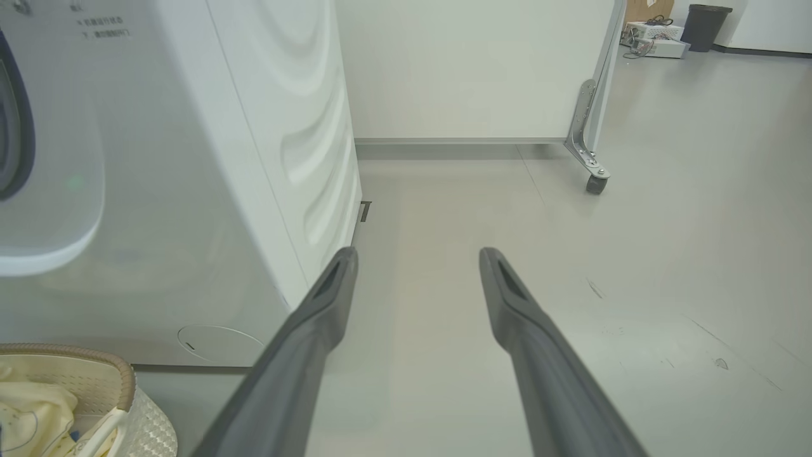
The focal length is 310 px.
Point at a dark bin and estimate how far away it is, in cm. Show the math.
Location: (706, 16)
Edges: (685, 23), (719, 31)
Size in pixels = √((719 - 685)² + (31 - 23)²) = 35 px
Actual size ≈ 23.0 cm
Distance from the camera = focal length · actual size / size in pixels = 310 · 23.0 / 35 = 203.7 cm
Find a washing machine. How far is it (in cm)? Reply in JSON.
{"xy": [181, 185], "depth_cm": 22.9}
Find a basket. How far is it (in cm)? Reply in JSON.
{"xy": [91, 372], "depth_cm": 33.3}
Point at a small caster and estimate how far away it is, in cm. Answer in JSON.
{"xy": [596, 183], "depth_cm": 74.7}
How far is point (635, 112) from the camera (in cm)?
119.5
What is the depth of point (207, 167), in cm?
21.9
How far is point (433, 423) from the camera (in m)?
0.394
